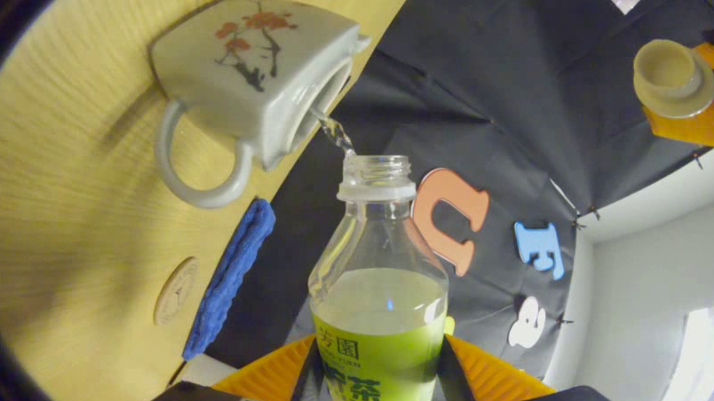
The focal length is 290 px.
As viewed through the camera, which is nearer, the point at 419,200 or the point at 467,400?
the point at 467,400

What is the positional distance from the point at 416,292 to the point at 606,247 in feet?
9.223

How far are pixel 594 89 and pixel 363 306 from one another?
1253mm

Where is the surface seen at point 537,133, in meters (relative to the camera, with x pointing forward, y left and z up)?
(1.050, -0.792, 0.353)

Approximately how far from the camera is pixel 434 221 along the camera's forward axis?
2.788 ft

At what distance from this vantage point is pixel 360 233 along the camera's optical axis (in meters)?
0.117

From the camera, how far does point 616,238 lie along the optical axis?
171.8 centimetres

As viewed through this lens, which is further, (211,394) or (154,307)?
(154,307)

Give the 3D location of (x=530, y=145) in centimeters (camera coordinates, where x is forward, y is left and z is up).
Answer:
(111.5, -79.1, 30.3)

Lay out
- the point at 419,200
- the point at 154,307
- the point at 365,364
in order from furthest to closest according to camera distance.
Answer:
the point at 419,200 > the point at 154,307 > the point at 365,364

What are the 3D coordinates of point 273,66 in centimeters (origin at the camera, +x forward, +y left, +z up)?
(7.6, 2.7, 4.7)

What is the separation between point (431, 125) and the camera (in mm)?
969

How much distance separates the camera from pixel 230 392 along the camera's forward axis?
0.073 m

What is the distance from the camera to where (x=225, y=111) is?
8.2cm

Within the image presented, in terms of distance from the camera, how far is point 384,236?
0.115 meters

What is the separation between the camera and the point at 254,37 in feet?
0.252

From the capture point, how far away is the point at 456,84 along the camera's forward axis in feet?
3.298

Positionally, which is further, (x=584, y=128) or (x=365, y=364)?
(x=584, y=128)

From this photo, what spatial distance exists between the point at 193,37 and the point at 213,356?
2.296 feet

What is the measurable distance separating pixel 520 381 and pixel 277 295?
612 millimetres

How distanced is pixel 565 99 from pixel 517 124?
0.862 ft

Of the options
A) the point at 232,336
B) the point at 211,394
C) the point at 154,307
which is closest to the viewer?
the point at 211,394

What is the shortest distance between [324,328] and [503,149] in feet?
4.135
